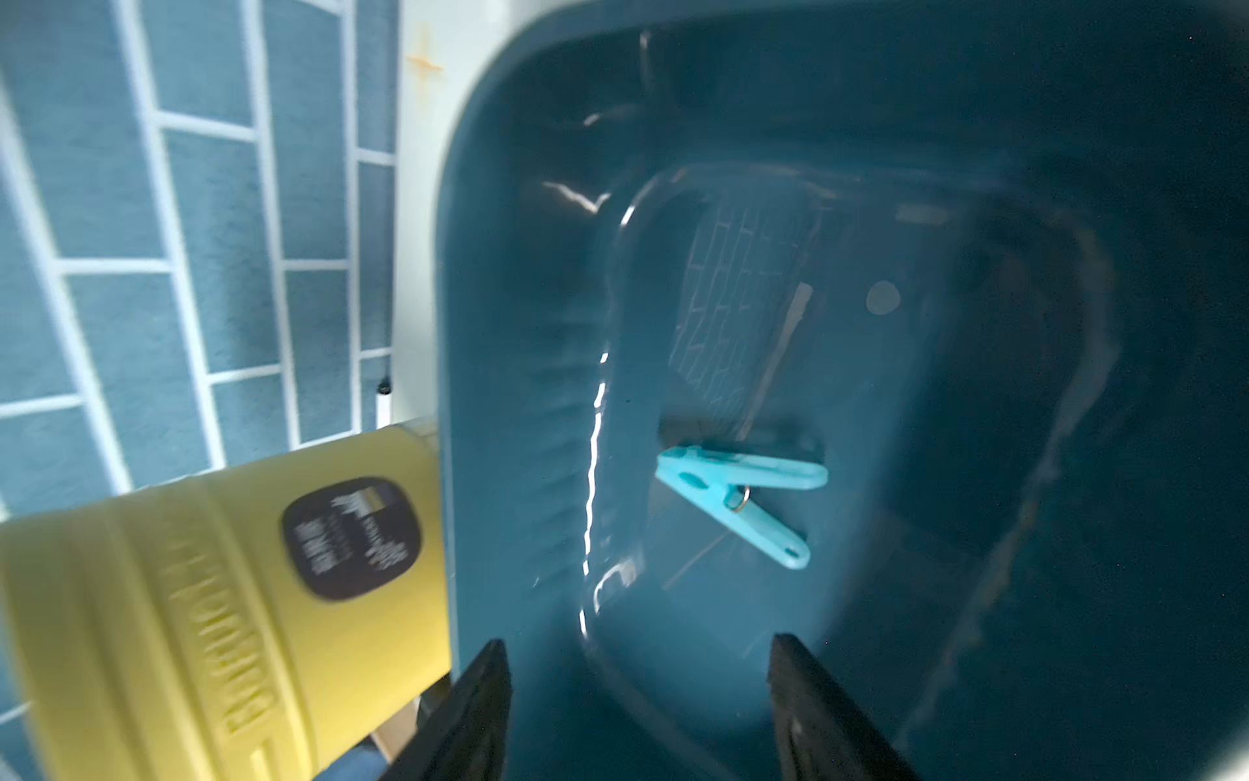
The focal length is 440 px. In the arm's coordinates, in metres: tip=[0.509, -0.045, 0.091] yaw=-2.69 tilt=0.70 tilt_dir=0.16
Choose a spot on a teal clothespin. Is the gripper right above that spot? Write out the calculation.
Teal clothespin: pixel (740, 497)
Where the gripper would land: (758, 526)
Offset right in the picture ≈ -0.007 m
Offset up in the picture ≈ 0.006 m
Picture right, in the arm's axes = (cos(yaw), sin(yaw)) = (cos(-2.69), sin(-2.69)) = (-0.900, -0.436)
Picture up, in the arm's axes = (-sin(yaw), cos(yaw)) = (0.436, -0.900)
Move = offset right * picture right + offset up * picture up = -0.007 * (-0.900, -0.436) + 0.006 * (0.436, -0.900) = (0.009, -0.002) m
Goal = tip + move = (0.509, -0.045) + (0.009, -0.002) = (0.518, -0.047) m
Distance to move = sqrt(0.009^2 + (-0.002)^2) = 0.009 m
Lined up (within 0.02 m)? 0.009 < 0.02, so yes
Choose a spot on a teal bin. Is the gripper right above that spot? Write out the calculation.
Teal bin: pixel (514, 338)
Where the gripper would land: (758, 526)
Offset right in the picture ≈ -0.071 m
Offset up in the picture ≈ 0.055 m
Picture right, in the arm's axes = (cos(yaw), sin(yaw)) = (cos(-2.69), sin(-2.69)) = (-0.900, -0.436)
Picture up, in the arm's axes = (-sin(yaw), cos(yaw)) = (0.436, -0.900)
Move = offset right * picture right + offset up * picture up = -0.071 * (-0.900, -0.436) + 0.055 * (0.436, -0.900) = (0.088, -0.019) m
Goal = tip + move = (0.509, -0.045) + (0.088, -0.019) = (0.597, -0.064) m
Distance to move = sqrt(0.088^2 + (-0.019)^2) = 0.090 m
Lined up (within 0.02 m)? 0.090 >= 0.02, so no
